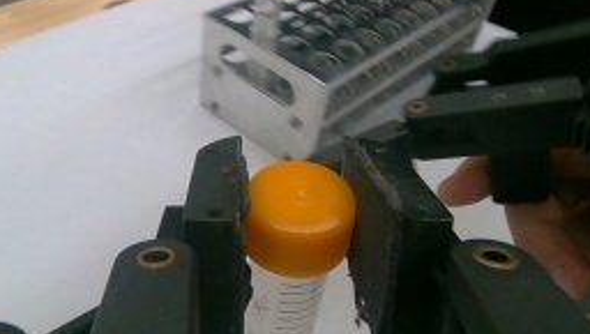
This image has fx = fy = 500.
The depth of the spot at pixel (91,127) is 13.1 inches.
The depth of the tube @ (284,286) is 3.8 inches.
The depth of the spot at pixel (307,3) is 13.8 inches.
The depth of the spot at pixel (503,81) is 6.6 inches.
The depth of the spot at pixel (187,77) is 15.5 inches.
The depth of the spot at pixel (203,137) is 13.6 inches.
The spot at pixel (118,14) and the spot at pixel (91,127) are 6.3 inches apart.
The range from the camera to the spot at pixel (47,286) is 9.6 inches.
